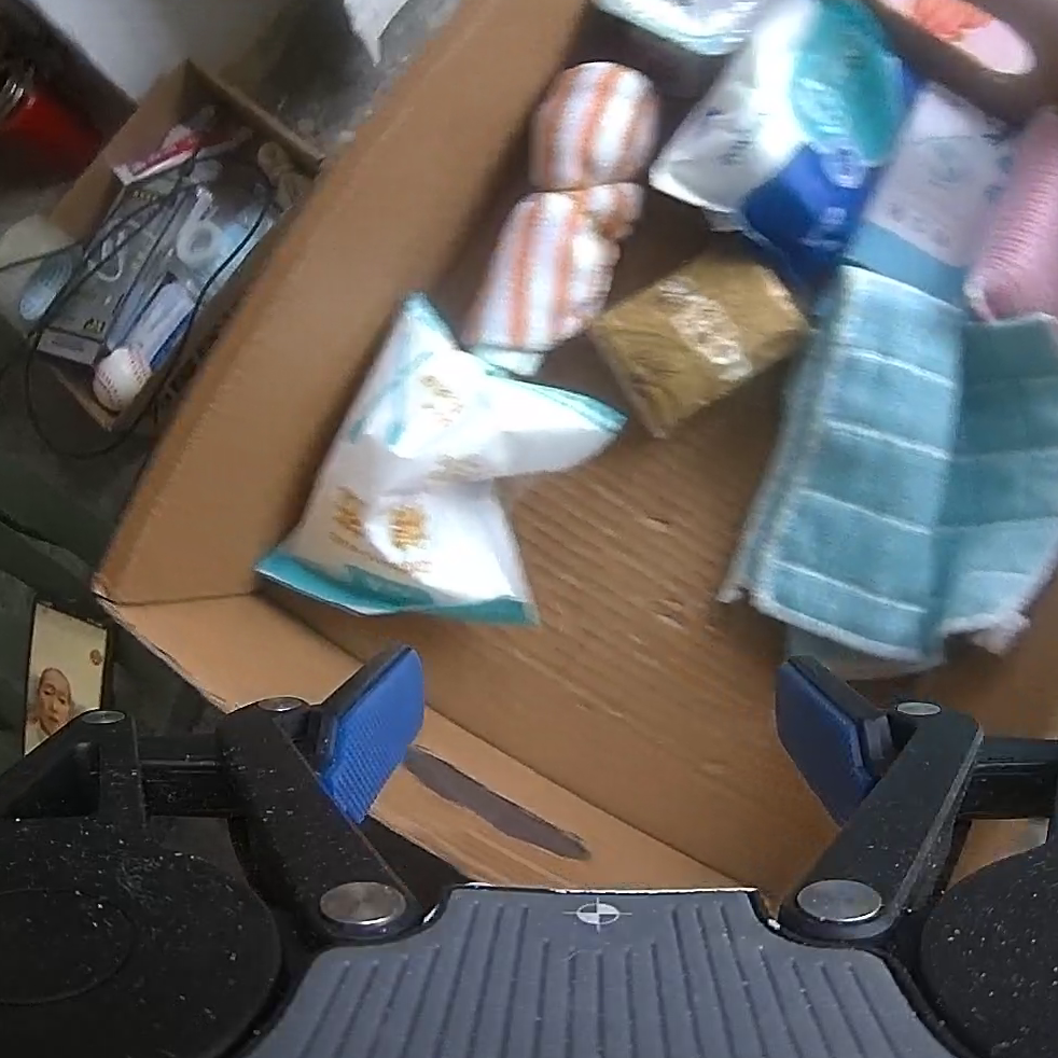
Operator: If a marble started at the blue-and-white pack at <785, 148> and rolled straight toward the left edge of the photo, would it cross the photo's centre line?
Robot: yes
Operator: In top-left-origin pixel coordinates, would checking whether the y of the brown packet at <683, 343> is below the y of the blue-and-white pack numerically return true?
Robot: no
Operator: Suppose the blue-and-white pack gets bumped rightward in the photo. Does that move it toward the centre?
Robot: no
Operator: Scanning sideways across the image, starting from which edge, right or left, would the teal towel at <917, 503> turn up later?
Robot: left
